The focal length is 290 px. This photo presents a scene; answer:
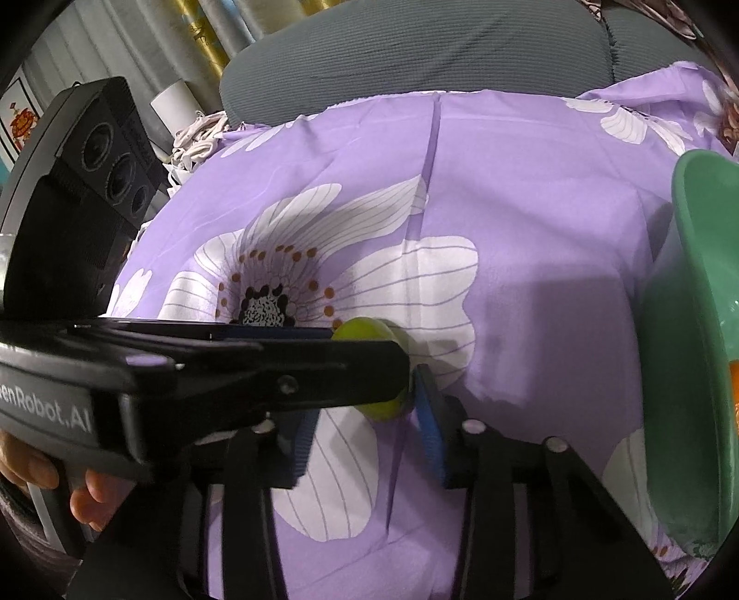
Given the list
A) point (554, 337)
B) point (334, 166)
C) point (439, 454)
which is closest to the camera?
point (439, 454)

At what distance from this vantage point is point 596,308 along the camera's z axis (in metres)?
0.085

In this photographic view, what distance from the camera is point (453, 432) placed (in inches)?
2.96

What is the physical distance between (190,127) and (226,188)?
0.440 m

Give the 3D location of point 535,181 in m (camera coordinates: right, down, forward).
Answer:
(0.115, -0.085, 0.162)

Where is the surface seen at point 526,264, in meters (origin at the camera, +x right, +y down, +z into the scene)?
(0.065, -0.016, 0.105)

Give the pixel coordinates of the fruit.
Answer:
(383, 405)

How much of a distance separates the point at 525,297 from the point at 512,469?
68 mm

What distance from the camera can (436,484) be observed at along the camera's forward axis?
9.4cm

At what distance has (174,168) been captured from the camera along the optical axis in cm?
52.6

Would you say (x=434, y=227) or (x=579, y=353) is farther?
(x=434, y=227)

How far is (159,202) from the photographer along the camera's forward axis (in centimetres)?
145.8

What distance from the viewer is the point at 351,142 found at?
266mm

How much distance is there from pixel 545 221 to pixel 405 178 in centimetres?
9.7

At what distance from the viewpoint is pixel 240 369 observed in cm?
5.4

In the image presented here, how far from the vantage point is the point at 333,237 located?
0.152 meters

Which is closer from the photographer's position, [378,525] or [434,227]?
[378,525]

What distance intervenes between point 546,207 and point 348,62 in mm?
417
